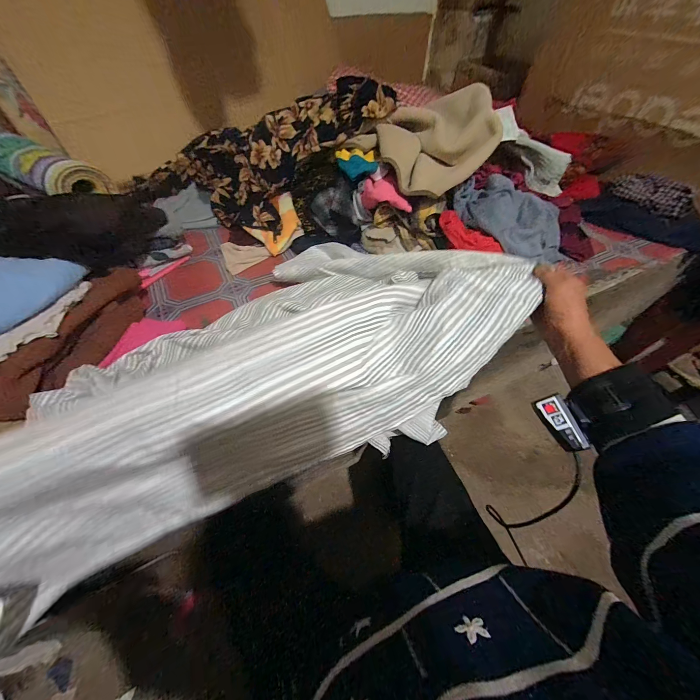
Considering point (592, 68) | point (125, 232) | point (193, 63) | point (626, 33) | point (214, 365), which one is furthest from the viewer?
point (193, 63)

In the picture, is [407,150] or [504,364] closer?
[407,150]

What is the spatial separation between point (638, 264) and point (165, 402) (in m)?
1.14

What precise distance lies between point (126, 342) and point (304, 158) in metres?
0.61

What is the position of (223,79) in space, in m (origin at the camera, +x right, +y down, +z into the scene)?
(-0.546, -1.166, 1.269)

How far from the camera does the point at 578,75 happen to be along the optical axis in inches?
40.28

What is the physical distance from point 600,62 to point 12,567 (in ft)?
5.62

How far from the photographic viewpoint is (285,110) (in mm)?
772

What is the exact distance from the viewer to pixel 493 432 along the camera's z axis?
3.654 ft

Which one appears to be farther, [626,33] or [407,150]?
[626,33]

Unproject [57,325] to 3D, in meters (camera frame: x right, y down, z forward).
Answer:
(-0.481, -0.040, 0.484)

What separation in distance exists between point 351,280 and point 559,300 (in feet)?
1.03

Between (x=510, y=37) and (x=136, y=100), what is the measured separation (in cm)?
187.8

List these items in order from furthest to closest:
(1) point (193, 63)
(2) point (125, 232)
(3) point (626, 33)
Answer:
1. (1) point (193, 63)
2. (3) point (626, 33)
3. (2) point (125, 232)

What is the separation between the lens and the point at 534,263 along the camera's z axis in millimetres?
445

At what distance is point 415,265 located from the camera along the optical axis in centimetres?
54.7

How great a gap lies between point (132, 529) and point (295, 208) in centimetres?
77.6

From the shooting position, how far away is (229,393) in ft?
0.80

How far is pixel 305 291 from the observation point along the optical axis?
525 mm

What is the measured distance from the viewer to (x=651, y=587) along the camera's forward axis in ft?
0.85

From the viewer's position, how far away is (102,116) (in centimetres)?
110.4

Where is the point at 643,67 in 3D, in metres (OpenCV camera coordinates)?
(0.928, -0.892, 0.929)

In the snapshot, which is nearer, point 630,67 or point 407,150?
point 407,150
